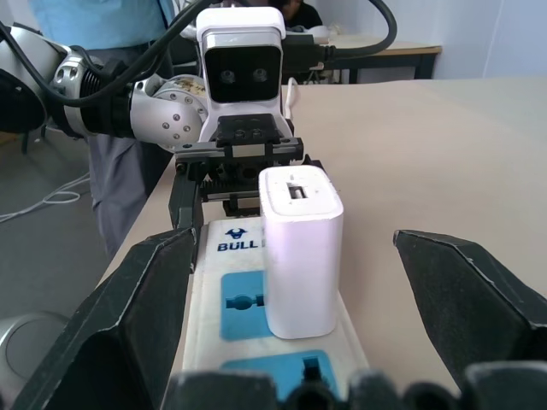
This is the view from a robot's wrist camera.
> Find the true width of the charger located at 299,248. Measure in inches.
about 0.9 in
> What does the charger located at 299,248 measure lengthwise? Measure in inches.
about 2.3 in
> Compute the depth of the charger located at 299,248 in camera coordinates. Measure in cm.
about 9.6 cm
